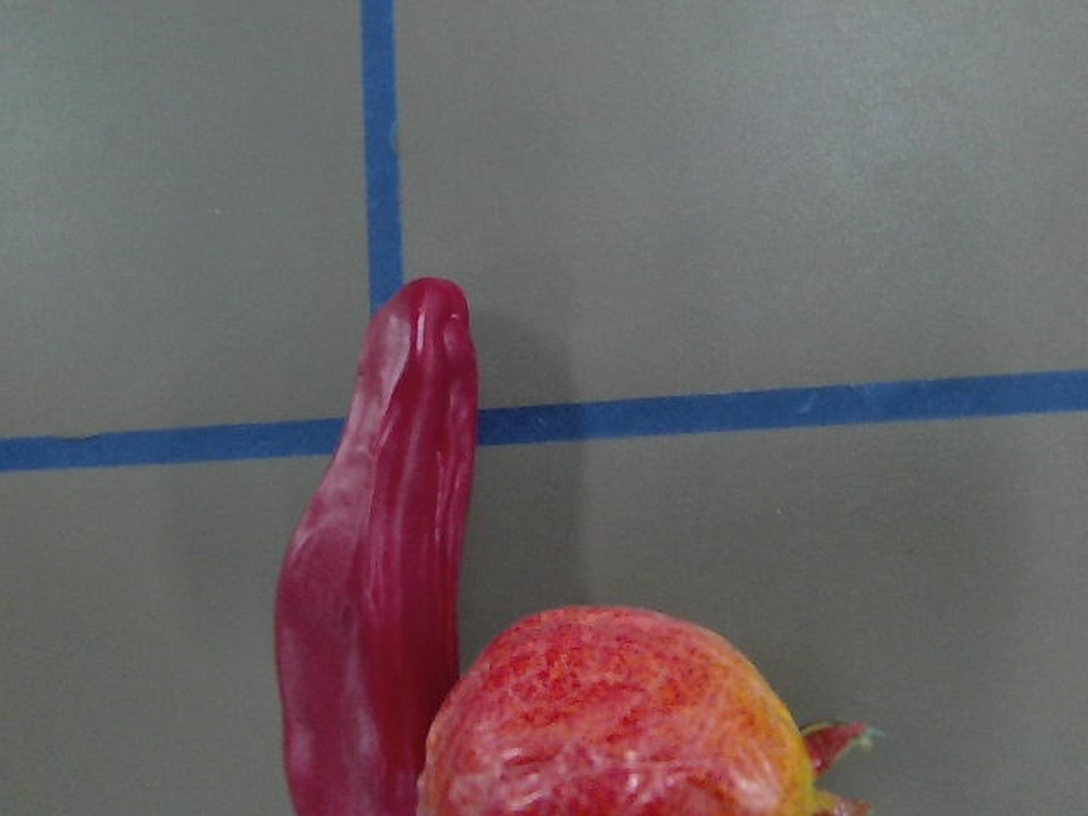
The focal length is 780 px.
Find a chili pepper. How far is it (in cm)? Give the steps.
Pixel: (379, 561)
Edges: (292, 541), (461, 554)
Apparent span = √((461 − 292)² + (554 − 541)²) = 169 px
Physical span ≈ 4.0 cm
Depth = focal length × physical span / apparent span = 780 × 4.0 / 169 = 18.5 cm
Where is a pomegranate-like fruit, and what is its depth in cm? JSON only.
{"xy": [614, 716], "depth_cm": 13.5}
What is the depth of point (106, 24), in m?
0.243
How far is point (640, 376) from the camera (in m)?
0.205
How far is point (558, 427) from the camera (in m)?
0.207
